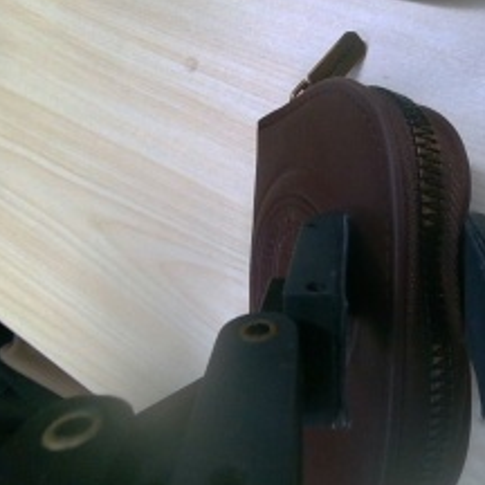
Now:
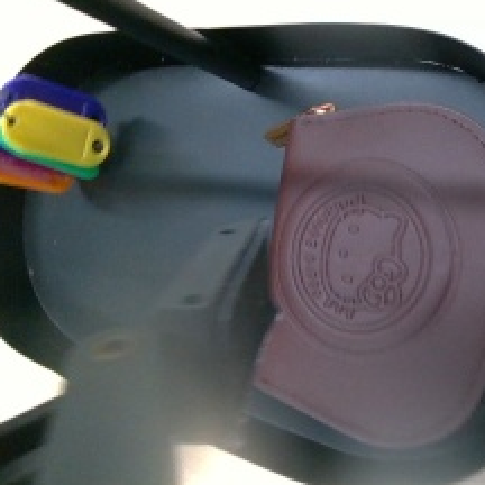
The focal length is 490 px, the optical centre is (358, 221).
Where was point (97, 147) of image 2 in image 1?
out of view
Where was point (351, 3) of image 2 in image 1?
out of view
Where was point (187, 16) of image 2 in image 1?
out of view
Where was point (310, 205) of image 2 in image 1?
moved
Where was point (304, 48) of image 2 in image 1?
out of view
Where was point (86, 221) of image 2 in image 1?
out of view
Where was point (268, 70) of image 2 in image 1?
out of view
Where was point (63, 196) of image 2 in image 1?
out of view
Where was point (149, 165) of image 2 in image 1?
out of view
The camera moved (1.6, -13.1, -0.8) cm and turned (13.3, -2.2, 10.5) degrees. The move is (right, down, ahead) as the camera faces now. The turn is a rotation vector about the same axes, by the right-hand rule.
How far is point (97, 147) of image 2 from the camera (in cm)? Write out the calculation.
In image 1: out of view, so can't triangulate
Depth by eye ≈ 23.1 cm
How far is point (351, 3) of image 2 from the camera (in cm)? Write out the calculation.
In image 1: out of view, so can't triangulate
Depth by eye ≈ 20.0 cm
